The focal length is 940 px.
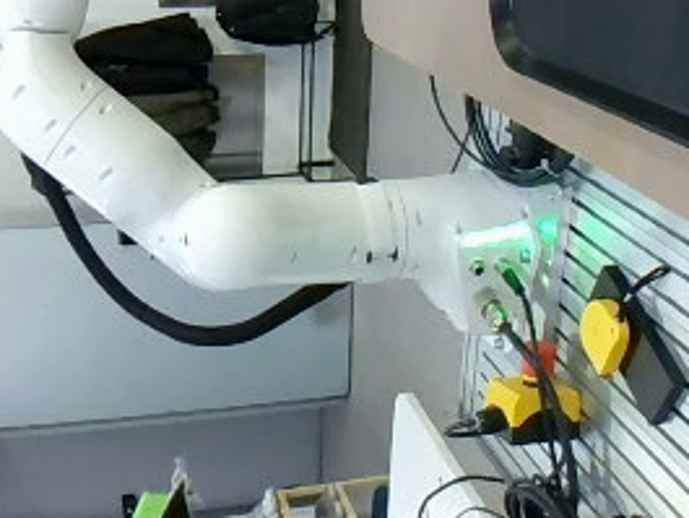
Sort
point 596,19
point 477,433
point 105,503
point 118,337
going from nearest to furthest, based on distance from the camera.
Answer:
point 596,19
point 477,433
point 118,337
point 105,503

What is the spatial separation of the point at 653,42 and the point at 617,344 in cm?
36.2

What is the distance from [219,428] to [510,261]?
4.214m

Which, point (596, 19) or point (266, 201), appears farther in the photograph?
point (266, 201)

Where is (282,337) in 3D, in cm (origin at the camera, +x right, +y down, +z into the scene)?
(-30.6, 37.9, 454.5)

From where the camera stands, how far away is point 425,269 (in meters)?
1.001

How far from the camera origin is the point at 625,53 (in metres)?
0.563

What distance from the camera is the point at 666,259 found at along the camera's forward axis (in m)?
0.777

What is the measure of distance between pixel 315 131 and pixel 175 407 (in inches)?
61.33

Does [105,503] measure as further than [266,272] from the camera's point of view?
Yes

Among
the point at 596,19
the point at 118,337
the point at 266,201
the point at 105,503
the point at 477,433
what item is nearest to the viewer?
the point at 596,19

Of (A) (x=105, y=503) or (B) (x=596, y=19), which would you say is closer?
(B) (x=596, y=19)

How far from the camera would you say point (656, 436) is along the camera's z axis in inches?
32.02

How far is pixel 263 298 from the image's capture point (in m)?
4.446

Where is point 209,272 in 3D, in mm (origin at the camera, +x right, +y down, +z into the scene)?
(-131, 13, 903)

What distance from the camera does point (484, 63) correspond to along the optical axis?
2.558 feet

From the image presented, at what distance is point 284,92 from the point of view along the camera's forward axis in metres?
4.634

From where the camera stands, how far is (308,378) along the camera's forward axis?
4671 mm

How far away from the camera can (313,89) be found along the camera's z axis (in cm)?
465.3

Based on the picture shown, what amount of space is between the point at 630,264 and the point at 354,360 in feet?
12.201

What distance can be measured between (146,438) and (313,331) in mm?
1177

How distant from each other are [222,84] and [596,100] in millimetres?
4127

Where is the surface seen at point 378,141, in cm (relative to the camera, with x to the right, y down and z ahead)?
(14.4, -50.7, 404.9)
